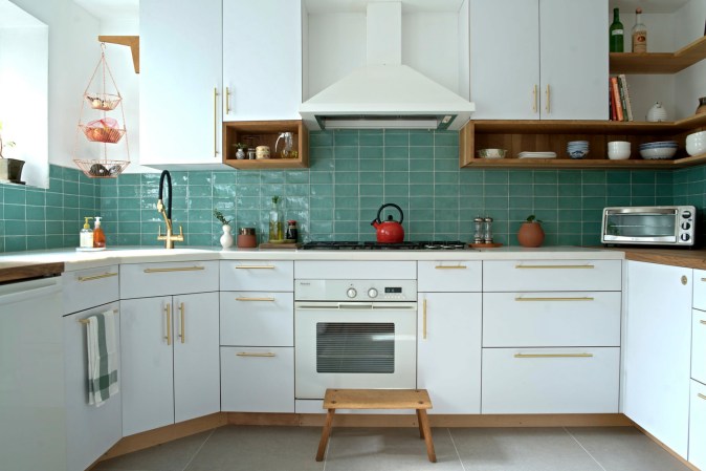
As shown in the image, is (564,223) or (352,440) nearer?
(352,440)

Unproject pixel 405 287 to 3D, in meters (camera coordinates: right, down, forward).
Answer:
(0.28, 0.28, 2.27)

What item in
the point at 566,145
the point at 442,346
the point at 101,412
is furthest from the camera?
the point at 566,145

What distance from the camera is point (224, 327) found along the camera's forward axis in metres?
2.30

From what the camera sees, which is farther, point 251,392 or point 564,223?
point 564,223

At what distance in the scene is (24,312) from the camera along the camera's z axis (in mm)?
1412

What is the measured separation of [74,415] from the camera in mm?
1731

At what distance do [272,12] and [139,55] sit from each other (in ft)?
2.83

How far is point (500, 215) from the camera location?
2.90 metres

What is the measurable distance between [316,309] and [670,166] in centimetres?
237

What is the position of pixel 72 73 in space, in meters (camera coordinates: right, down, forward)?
(-1.78, -1.02, 2.73)

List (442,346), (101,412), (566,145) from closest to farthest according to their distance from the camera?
1. (101,412)
2. (442,346)
3. (566,145)

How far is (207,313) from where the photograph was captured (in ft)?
7.47

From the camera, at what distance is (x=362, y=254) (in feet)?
7.40

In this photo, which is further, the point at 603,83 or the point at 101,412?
the point at 603,83

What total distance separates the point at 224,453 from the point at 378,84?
6.80ft

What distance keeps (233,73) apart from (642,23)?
259cm

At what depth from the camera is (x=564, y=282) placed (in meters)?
2.28

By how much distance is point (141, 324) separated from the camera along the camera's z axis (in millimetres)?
2115

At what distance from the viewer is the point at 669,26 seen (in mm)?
2812

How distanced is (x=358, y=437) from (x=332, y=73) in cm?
221

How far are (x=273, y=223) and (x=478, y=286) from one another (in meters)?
1.35

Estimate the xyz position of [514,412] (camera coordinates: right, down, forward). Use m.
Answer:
(0.86, 0.94, 2.28)
